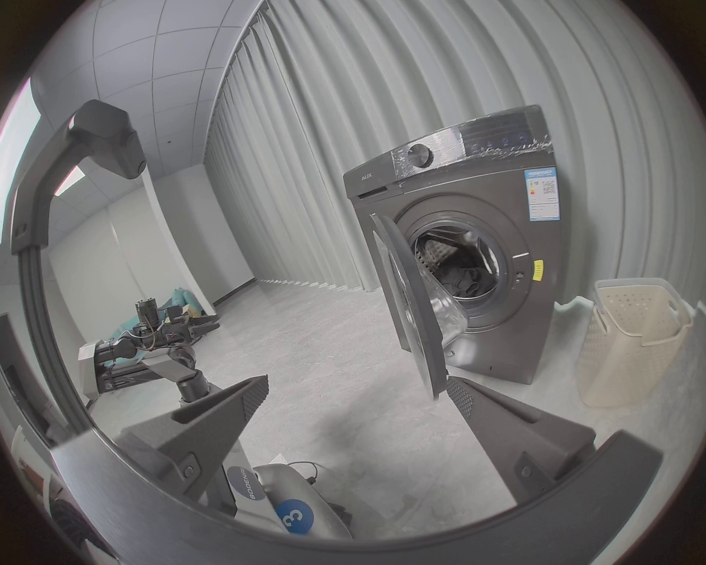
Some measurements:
measured depth of the spot at (462, 204):
399 millimetres
the spot at (419, 395) depth estimate:
670 millimetres
which farther the spot at (364, 323) or the spot at (295, 308):
the spot at (295, 308)
the spot at (422, 434) camera depth:
524 millimetres
the spot at (276, 341)-the spot at (382, 195) closer to camera:
the spot at (382, 195)
